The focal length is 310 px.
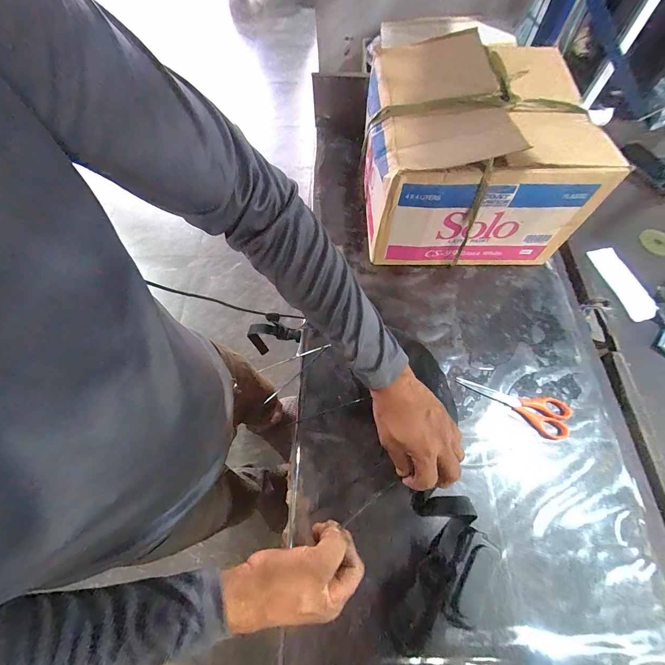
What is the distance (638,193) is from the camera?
69.8cm

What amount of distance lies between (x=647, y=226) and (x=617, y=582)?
70.2 centimetres

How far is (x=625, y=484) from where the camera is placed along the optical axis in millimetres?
466

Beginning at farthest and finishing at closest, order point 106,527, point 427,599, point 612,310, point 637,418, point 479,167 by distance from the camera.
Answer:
point 612,310, point 637,418, point 479,167, point 427,599, point 106,527

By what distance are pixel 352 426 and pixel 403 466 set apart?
0.12m

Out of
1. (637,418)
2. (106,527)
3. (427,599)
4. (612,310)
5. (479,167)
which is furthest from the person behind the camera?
(612,310)

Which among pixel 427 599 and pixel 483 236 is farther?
pixel 483 236

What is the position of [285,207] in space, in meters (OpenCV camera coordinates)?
(-0.044, -0.119, 0.291)

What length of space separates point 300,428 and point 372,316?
0.25 m

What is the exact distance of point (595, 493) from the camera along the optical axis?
461 mm

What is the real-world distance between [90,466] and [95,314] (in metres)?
0.10

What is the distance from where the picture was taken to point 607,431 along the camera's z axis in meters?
0.50

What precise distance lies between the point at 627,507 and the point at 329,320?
0.53 m

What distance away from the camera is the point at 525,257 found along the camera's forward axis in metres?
0.62

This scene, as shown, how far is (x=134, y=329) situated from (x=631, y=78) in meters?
1.32

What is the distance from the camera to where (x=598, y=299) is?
0.61 meters

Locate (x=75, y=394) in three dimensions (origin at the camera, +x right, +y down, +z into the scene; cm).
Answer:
(-16.5, 4.0, 19.8)

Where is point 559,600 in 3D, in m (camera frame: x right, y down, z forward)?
(0.301, 0.355, 0.409)

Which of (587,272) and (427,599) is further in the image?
(587,272)

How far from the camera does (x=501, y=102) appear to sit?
0.51 metres

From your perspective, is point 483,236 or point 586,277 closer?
point 483,236

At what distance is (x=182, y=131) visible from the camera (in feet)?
0.70

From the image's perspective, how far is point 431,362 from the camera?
507 millimetres
